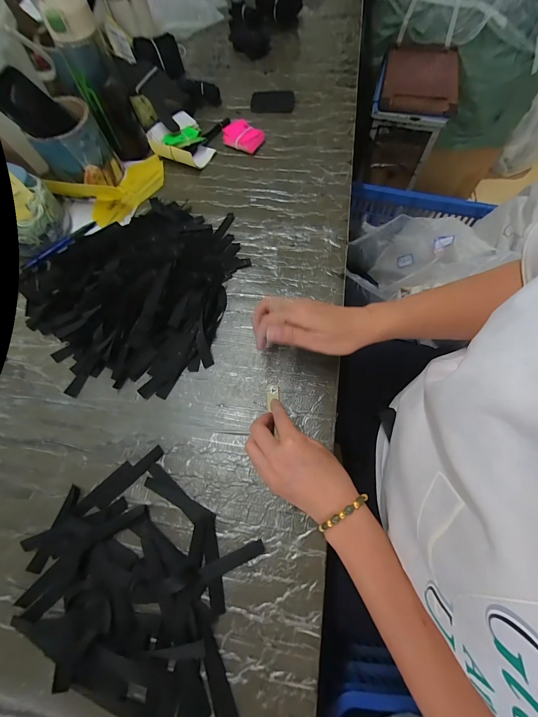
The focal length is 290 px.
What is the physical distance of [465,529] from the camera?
0.180 m

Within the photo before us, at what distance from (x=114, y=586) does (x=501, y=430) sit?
385 millimetres

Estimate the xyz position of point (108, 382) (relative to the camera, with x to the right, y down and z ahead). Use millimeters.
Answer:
(-220, 32, 400)

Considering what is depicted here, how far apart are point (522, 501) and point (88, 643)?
394 millimetres

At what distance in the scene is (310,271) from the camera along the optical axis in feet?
1.467

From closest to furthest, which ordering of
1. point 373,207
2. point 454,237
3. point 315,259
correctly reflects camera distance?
point 315,259 < point 454,237 < point 373,207

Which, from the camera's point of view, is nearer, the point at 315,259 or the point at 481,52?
the point at 315,259

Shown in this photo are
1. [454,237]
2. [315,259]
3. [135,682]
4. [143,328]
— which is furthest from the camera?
[454,237]

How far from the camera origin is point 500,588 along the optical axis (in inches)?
5.77

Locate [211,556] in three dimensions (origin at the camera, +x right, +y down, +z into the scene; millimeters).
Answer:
(-62, 215, 316)

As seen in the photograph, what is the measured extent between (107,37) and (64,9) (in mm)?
214

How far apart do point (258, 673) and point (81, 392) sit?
0.374 metres

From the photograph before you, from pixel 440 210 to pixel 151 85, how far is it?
69.3cm

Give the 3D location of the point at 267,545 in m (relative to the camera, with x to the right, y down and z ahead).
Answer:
(-0.001, 0.205, 0.319)

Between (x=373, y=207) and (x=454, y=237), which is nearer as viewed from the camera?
(x=454, y=237)

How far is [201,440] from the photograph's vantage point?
366 millimetres

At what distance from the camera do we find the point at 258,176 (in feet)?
1.716

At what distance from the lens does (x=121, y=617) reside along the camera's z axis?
296 mm

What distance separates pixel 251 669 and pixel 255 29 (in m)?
1.194

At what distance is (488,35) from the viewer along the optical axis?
955 mm

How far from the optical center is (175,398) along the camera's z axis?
387 mm

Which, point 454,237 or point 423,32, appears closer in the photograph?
point 454,237

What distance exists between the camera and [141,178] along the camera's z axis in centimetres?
53.5
